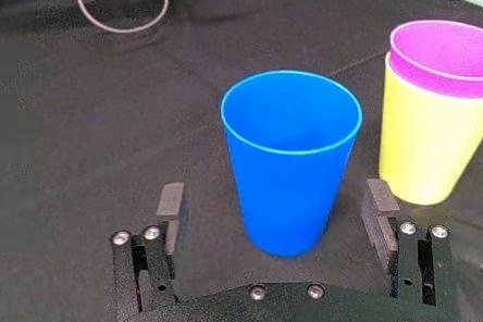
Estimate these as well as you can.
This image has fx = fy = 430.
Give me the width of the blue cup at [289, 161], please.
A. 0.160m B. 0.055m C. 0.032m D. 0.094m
B
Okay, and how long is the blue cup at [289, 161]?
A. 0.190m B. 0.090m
B
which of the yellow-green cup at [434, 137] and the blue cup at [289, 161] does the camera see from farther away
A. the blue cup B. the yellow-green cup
B
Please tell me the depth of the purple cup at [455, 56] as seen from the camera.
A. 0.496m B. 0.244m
B
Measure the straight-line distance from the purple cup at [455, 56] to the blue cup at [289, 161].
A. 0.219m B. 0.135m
B
